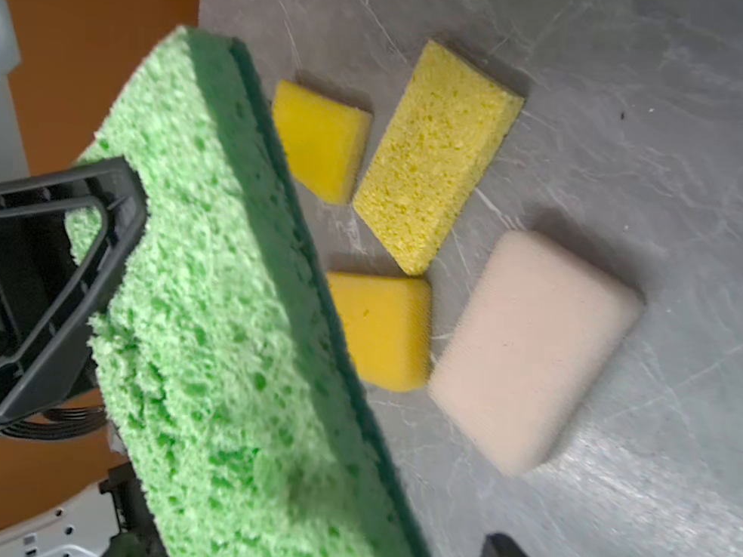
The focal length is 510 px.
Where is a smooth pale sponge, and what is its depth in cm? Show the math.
Position in the image: (550, 315)
Endpoints: (466, 435), (580, 259)
Size in pixels = √((580 - 466)² + (435 - 259)²) = 210 px
Actual size ≈ 11.3 cm
Depth = focal length · actual size / size in pixels = 510 · 11.3 / 210 = 27.4 cm
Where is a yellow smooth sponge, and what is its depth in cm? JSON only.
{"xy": [319, 126], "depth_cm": 40.8}
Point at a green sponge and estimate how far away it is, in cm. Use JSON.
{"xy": [229, 381], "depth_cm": 10.4}
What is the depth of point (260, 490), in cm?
10.6
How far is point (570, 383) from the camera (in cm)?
24.7
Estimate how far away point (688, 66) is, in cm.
22.7
